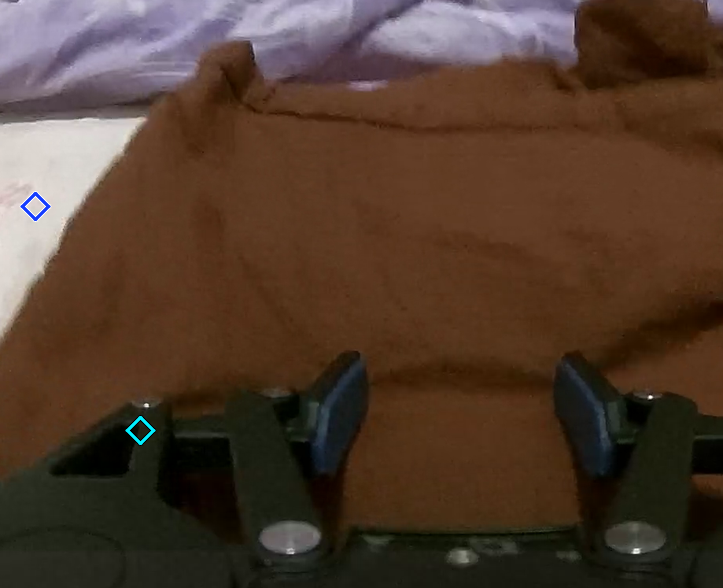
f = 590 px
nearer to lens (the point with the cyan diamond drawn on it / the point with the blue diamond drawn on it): point with the cyan diamond drawn on it
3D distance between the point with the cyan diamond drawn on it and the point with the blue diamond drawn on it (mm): 256
